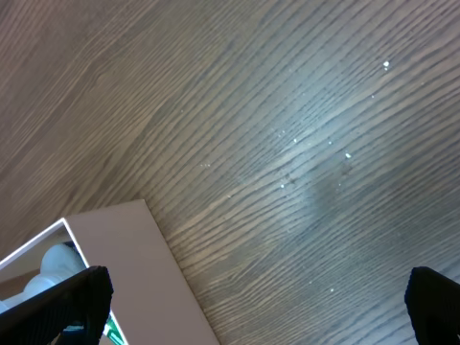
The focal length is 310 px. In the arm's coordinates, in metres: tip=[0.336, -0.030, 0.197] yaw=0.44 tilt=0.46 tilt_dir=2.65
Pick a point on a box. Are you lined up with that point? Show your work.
Box: at (115, 235)
Where the gripper would land: (318, 194)
Gap right in the picture ≈ -0.183 m
Gap up in the picture ≈ -0.040 m
Picture right, in the arm's axes = (cos(yaw), sin(yaw)) = (cos(0.44), sin(0.44)) = (0.905, 0.426)
Picture up, in the arm's axes = (-sin(yaw), cos(yaw)) = (-0.426, 0.905)
Move = gap right * picture right + gap up * picture up = -0.183 * (0.905, 0.426) + (-0.040) * (-0.426, 0.905) = (-0.149, -0.114) m
Target = tip + move = (0.336, -0.030) + (-0.149, -0.114) = (0.187, -0.144) m
Distance to move = sqrt((-0.149)^2 + (-0.114)^2) = 0.188 m
Lined up (within 0.02 m)? 0.188 >= 0.02, so no
